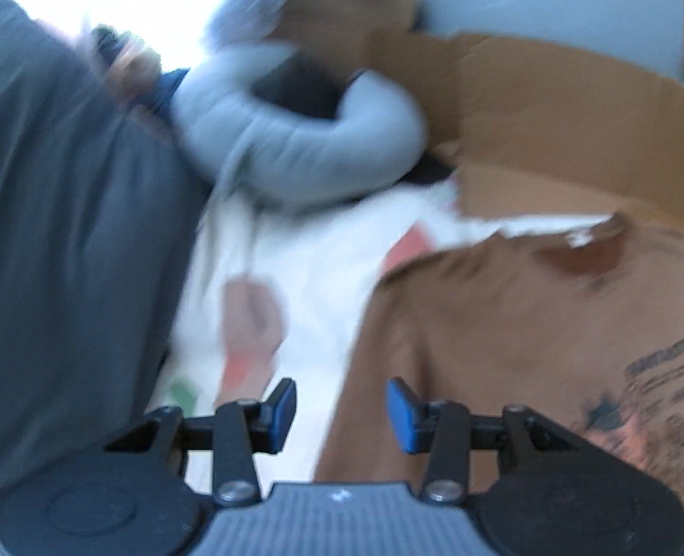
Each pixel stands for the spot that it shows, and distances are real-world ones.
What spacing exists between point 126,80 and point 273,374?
388 millimetres

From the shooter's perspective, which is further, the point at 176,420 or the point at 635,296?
the point at 635,296

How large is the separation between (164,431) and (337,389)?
23.8 centimetres

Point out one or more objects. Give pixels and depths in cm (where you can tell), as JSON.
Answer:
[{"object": "white patterned sheet", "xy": [296, 300], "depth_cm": 33.4}, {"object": "grey ring cushion", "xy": [296, 156]}, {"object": "grey fabric mass", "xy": [57, 252], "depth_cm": 23.4}]

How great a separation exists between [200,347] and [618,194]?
2.048 feet

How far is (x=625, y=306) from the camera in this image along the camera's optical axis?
288 mm

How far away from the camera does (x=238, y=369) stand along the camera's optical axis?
0.337 m

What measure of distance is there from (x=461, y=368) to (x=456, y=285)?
0.276 ft

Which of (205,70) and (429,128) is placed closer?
(205,70)

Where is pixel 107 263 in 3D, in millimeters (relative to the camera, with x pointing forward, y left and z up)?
(273, 215, 17)

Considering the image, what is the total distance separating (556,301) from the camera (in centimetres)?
31.1

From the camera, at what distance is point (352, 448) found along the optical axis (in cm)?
26.0

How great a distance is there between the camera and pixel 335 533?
0.151 feet

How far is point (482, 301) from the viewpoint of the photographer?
32.2cm

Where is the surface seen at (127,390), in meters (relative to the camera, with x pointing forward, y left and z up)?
(0.292, 0.215, -0.108)

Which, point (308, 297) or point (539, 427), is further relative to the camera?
point (308, 297)

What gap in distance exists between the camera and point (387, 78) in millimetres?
444

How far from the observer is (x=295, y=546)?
4.3 centimetres
